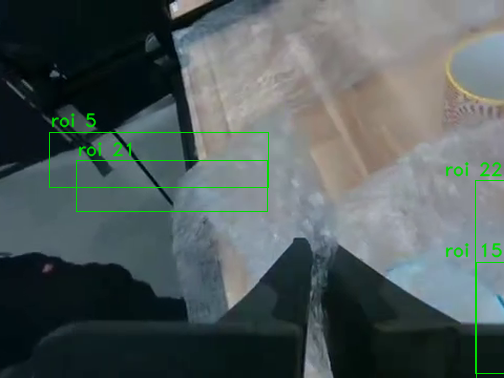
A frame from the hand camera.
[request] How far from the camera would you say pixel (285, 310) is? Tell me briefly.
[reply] Relative to the camera, pixel (285, 310) sits at a depth of 0.060 meters.
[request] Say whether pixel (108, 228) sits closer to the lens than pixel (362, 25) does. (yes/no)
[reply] No
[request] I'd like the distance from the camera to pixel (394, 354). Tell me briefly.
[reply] Pixel (394, 354) appears at a camera distance of 0.049 meters.
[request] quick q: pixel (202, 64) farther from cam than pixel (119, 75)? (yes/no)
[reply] No
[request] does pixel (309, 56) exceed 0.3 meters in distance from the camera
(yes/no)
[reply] Yes
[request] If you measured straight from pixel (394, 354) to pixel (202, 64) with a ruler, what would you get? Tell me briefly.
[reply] The direct distance between pixel (394, 354) and pixel (202, 64) works out to 0.621 meters.
